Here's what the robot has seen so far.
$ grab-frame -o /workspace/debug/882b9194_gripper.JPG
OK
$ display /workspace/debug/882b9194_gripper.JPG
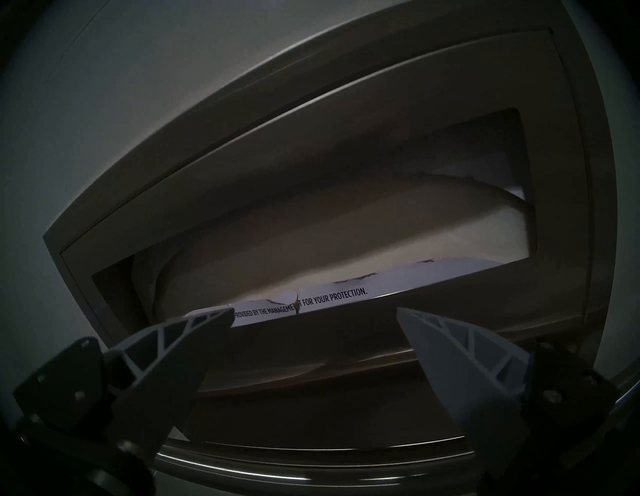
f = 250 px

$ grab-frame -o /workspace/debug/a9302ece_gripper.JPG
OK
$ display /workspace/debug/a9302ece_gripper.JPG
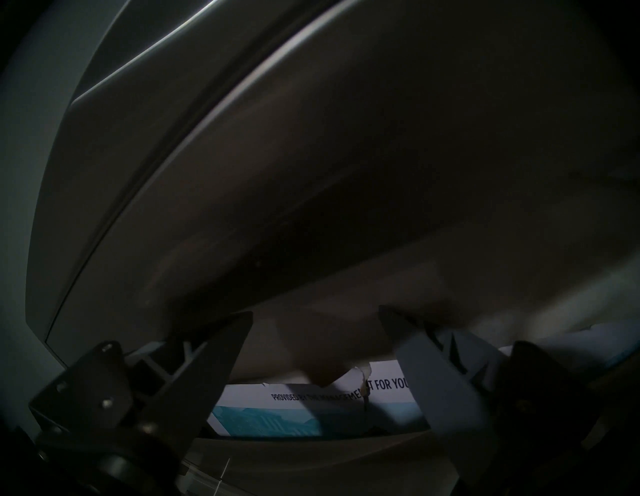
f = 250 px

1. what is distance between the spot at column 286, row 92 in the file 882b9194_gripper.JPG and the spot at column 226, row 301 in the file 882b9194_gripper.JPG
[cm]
The distance is about 15.6 cm.
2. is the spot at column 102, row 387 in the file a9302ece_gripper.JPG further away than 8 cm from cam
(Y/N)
N
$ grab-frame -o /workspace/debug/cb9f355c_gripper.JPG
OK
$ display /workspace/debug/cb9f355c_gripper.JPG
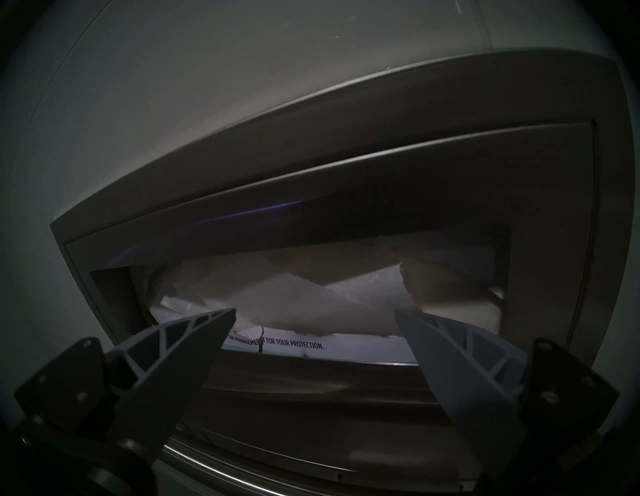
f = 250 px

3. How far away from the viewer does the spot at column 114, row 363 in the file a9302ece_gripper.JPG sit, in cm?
About 5.4 cm.
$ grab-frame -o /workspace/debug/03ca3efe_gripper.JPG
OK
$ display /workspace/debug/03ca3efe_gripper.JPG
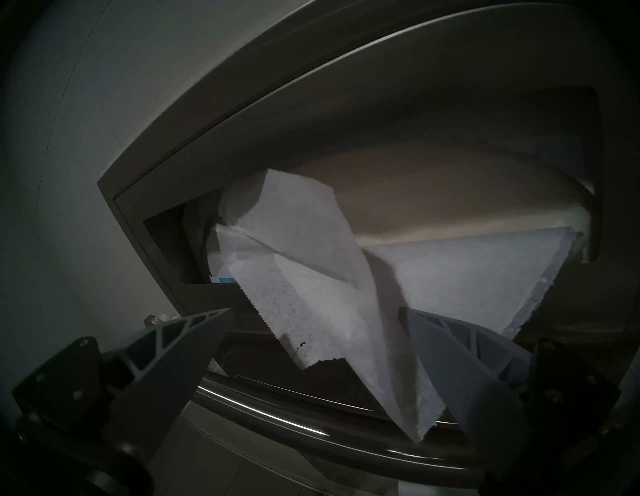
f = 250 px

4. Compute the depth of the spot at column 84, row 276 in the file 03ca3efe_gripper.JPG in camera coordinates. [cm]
Its depth is about 50.5 cm.
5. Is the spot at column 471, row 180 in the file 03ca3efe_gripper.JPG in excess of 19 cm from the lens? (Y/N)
N
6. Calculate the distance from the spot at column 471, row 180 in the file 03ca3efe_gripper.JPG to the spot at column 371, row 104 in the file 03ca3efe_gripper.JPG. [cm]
6.5 cm or so.
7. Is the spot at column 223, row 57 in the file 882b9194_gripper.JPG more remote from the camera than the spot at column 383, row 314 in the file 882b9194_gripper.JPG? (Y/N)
N
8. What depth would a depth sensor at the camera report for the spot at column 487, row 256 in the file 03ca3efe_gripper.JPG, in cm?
Looks like 11.9 cm.
